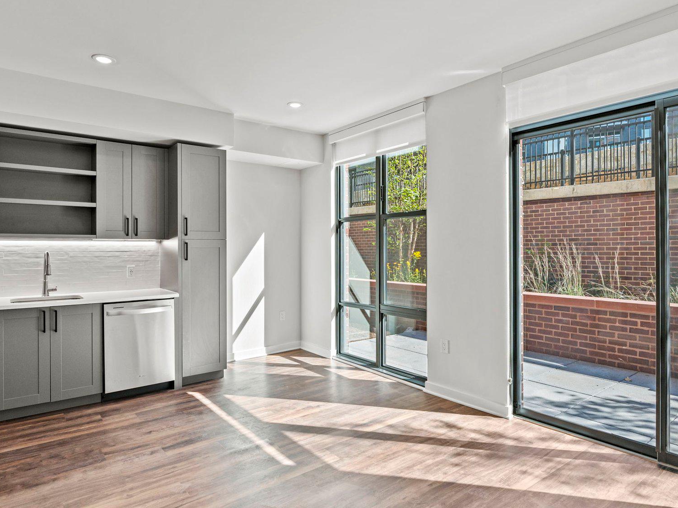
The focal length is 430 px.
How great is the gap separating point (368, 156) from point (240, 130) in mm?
1448

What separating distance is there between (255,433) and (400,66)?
301cm

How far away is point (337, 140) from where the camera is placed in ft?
16.9

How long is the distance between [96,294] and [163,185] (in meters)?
1.25

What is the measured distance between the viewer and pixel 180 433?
3.14 m

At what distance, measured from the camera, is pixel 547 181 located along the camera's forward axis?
3.41 metres

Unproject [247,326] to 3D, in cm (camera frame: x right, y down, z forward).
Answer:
(-114, 90, 527)

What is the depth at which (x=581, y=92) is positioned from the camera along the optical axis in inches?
120

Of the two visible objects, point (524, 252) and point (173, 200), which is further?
point (173, 200)

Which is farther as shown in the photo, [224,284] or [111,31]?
[224,284]

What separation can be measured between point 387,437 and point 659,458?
1.69 m

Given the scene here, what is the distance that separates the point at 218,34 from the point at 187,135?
152 centimetres

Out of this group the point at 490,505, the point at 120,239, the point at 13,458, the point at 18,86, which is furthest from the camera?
the point at 120,239

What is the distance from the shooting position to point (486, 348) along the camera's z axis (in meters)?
3.63

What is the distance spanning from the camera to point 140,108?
3.86 m

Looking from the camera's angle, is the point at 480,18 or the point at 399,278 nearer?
the point at 480,18

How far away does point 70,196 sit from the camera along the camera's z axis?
4.10 metres

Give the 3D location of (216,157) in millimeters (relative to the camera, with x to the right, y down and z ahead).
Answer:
(-1286, -1002, 4428)

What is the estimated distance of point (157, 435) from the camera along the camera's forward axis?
3.10 meters

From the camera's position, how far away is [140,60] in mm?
3159

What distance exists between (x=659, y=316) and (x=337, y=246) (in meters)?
3.32

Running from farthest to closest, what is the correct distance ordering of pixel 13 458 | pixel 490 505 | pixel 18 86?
1. pixel 18 86
2. pixel 13 458
3. pixel 490 505

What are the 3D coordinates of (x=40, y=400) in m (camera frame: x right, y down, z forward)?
(-2.44, 1.20, 3.41)
